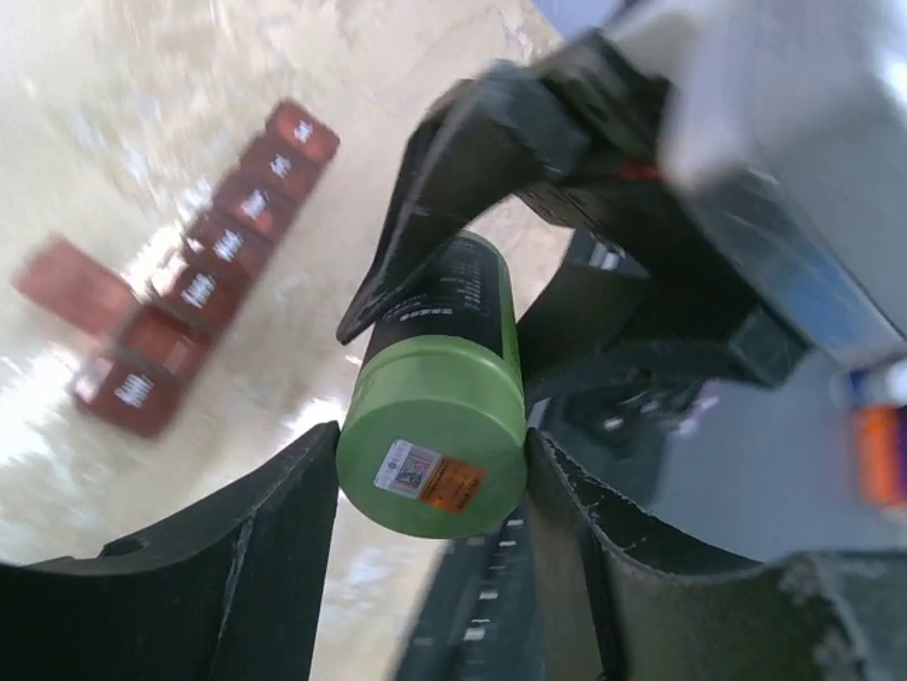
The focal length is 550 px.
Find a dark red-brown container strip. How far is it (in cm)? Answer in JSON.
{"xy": [291, 121], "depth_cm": 31.2}
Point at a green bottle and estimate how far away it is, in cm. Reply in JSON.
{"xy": [430, 447], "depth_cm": 13.5}
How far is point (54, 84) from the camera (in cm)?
26.7
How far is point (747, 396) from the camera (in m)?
0.555
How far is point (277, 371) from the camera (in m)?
0.300
